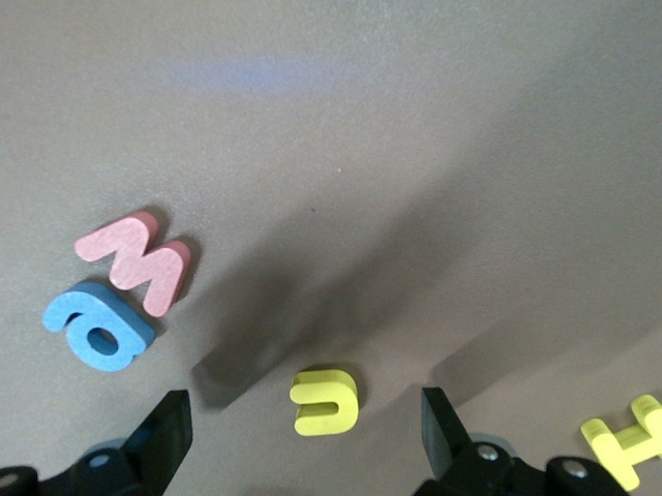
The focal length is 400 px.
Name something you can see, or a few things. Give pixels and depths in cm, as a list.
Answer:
- yellow letter (325, 400): 14.4 cm

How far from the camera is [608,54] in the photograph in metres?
0.115

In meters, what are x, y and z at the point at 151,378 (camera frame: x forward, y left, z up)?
(0.152, 0.069, -0.049)

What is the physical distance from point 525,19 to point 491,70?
0.016m

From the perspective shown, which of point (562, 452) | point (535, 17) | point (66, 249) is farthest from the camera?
point (562, 452)

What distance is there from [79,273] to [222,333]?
0.054m

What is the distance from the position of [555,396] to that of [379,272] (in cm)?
8.6

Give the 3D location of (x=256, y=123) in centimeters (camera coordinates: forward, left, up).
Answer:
(12.2, 2.4, 3.9)

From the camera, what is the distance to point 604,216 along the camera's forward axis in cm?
12.9

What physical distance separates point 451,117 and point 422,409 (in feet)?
0.336

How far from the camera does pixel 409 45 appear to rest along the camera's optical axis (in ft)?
0.377

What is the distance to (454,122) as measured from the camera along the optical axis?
12.1 cm

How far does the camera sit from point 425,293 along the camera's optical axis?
139mm

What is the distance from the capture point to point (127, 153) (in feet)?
0.412

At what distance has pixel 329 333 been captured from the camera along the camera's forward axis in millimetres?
144

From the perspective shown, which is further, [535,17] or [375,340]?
[375,340]

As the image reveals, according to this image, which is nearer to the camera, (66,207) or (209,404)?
(66,207)

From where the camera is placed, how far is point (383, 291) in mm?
139
